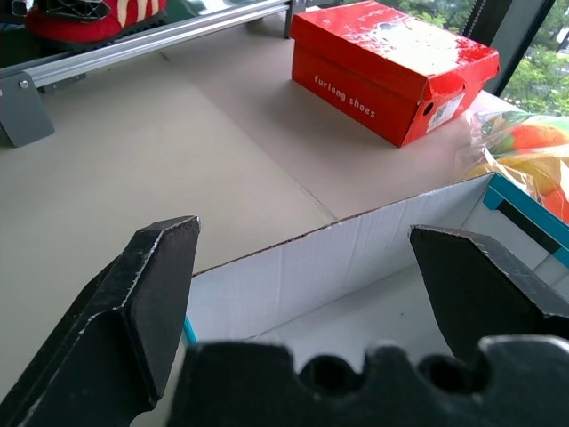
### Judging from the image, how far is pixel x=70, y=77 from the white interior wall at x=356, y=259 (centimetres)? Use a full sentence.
As the crow flies, pixel x=70, y=77 to the white interior wall at x=356, y=259 is 31.8 centimetres.

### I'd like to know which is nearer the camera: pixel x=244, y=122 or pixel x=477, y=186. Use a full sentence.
Of pixel x=244, y=122 and pixel x=477, y=186, the lower depth value goes to pixel x=477, y=186.

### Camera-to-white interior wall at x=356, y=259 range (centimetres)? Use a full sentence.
The distance between the lens and the white interior wall at x=356, y=259 is 22.7 centimetres.

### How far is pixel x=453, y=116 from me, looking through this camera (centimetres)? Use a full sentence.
In this image, the depth of pixel x=453, y=116 is roughly 44.7 centimetres.

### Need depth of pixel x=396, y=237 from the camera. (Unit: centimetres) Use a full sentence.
Pixel x=396, y=237 sits 23.6 centimetres from the camera.

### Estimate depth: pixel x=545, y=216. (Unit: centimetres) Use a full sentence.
Judging by eye, pixel x=545, y=216 is 21.9 centimetres from the camera.

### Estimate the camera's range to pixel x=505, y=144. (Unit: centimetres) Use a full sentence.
The distance between the lens and pixel x=505, y=144 is 36.4 centimetres.

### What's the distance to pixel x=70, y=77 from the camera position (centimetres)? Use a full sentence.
The z-distance from the camera to pixel x=70, y=77 is 33.7 centimetres.

